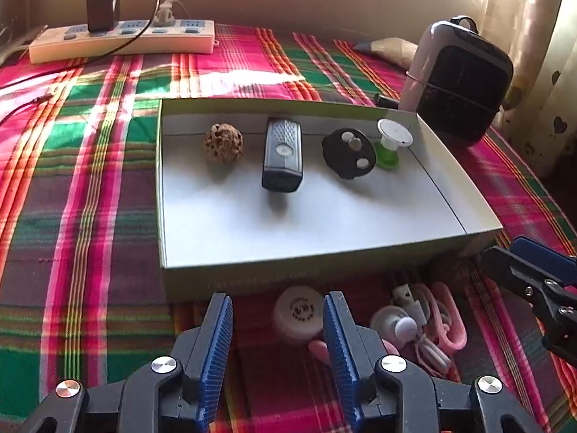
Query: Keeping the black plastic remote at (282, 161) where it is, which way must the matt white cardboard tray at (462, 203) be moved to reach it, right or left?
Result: left
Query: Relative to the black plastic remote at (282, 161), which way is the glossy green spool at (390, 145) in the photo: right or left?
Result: right
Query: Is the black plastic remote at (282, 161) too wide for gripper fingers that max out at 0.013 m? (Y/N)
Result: Y
